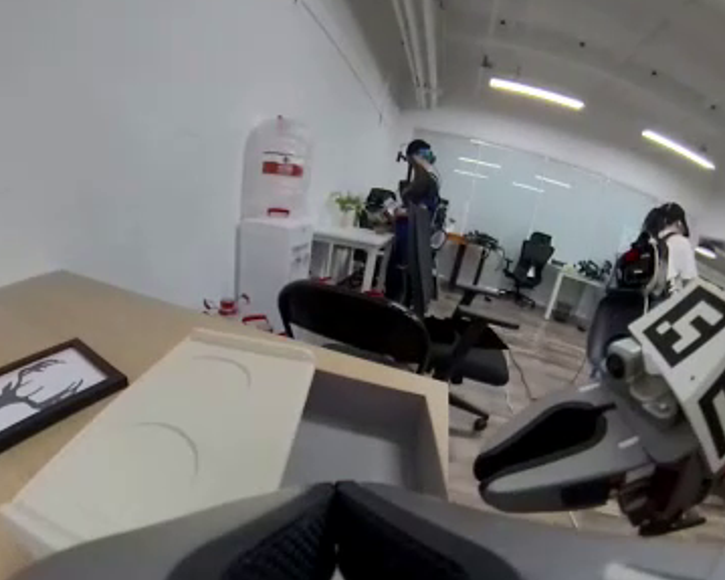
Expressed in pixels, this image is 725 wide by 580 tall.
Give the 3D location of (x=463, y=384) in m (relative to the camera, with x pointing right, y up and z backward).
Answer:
(0.659, -0.593, -1.864)

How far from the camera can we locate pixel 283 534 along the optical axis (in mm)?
60

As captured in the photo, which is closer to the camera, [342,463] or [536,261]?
[342,463]

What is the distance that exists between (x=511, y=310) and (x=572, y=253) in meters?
1.484

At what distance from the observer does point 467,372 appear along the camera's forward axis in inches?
47.19

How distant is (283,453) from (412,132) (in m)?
5.269

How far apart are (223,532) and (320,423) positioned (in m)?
0.262

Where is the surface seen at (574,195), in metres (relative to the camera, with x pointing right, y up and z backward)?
(3.129, 1.470, -4.128)

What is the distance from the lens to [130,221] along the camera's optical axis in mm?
835

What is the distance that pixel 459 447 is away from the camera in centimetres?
134.1

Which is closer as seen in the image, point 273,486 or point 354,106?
point 273,486

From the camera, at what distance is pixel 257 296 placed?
1488 mm

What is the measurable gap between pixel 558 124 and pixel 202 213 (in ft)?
16.509

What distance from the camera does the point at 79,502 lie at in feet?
0.310

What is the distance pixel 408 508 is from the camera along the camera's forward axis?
0.073 metres

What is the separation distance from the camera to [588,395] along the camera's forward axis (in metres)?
0.189

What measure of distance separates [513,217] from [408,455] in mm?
4918

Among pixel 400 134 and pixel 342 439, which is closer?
pixel 342 439

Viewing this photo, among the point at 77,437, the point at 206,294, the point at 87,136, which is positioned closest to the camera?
the point at 77,437

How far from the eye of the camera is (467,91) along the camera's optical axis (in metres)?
4.304

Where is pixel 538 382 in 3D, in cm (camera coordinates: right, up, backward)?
(131.6, -64.5, -206.0)

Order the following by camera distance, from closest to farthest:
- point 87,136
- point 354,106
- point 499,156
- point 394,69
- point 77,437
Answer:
point 77,437
point 87,136
point 354,106
point 394,69
point 499,156

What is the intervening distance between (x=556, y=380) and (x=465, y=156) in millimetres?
3607
